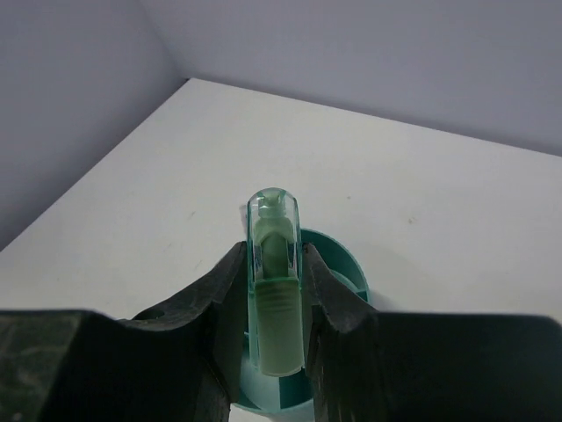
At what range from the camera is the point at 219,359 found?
82 millimetres

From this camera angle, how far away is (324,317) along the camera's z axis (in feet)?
0.241

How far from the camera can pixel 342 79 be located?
0.502 metres

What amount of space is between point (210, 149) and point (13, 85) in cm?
34.1

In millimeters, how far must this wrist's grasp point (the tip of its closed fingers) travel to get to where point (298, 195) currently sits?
313

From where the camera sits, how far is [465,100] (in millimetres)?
409

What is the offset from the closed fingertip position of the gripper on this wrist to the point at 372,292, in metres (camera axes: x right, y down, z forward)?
(0.092, 0.067, 0.203)

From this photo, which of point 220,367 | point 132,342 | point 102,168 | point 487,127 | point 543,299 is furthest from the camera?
point 102,168

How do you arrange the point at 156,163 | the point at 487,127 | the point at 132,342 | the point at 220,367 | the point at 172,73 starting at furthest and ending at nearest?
the point at 172,73 > the point at 156,163 > the point at 487,127 > the point at 220,367 > the point at 132,342

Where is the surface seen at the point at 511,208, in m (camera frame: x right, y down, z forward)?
(0.235, 0.000, 0.360)

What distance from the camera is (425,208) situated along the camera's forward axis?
39.1 centimetres

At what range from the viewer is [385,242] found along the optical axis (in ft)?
1.248

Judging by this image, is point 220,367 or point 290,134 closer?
point 220,367

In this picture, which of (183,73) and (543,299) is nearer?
(543,299)

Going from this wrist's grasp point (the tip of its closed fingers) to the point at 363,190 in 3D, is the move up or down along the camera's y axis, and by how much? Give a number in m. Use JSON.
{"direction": "up", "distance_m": 0.042}

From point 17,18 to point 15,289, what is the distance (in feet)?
1.390

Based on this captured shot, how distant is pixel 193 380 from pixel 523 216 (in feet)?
1.276

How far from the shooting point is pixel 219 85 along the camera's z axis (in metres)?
0.692

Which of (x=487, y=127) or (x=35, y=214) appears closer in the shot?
(x=487, y=127)

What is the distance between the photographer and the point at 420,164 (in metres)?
0.429

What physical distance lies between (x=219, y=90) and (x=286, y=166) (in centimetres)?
28.8

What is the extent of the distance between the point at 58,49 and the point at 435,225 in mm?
672

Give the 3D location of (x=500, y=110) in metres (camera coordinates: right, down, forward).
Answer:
(0.244, -0.113, 0.394)

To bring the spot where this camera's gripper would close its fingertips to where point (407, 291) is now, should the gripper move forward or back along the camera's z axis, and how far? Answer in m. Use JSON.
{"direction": "forward", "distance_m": 0.193}

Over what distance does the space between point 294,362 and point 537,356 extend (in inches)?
4.75

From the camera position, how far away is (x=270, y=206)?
13.7 centimetres

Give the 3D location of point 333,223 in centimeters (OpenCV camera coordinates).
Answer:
(5.3, 1.8, 41.6)
